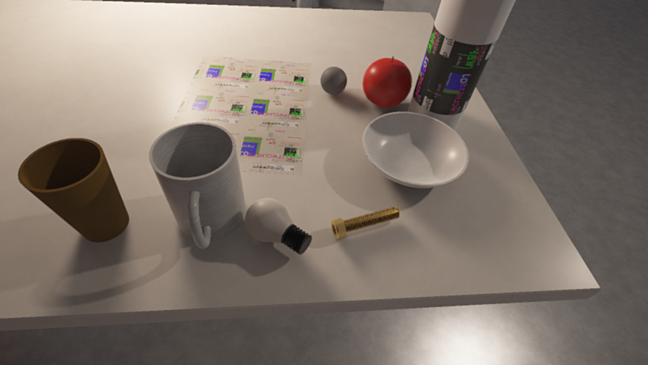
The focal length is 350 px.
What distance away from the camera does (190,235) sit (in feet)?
1.349

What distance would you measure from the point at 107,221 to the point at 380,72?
16.94 inches

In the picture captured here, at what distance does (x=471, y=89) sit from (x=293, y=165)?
0.285m

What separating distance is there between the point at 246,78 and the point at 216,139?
279 mm

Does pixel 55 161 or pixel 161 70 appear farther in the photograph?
pixel 161 70

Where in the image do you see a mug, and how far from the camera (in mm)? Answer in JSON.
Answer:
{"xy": [210, 189], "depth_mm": 351}

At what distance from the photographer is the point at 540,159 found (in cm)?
172.3

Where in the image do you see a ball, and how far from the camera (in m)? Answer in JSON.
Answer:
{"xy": [333, 80], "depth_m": 0.589}

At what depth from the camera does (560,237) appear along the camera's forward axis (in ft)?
1.484

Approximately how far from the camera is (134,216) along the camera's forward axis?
16.97 inches

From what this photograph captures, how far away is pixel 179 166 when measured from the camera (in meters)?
0.412

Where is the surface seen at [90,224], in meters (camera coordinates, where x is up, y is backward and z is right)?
(-0.045, -0.373, -0.250)

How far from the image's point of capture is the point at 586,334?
1168 mm

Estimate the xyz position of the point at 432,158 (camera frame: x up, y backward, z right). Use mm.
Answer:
(37, -528, 164)

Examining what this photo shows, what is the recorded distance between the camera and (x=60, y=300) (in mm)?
358

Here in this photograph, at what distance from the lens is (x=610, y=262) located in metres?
1.360

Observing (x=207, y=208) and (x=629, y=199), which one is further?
(x=629, y=199)

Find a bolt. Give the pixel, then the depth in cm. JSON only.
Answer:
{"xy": [362, 221], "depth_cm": 42.6}

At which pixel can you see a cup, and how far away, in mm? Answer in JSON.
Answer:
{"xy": [82, 198], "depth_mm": 341}

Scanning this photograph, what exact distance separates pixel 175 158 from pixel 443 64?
1.231 ft

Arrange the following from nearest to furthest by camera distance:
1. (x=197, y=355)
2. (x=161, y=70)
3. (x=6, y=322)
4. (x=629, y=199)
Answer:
1. (x=6, y=322)
2. (x=161, y=70)
3. (x=197, y=355)
4. (x=629, y=199)
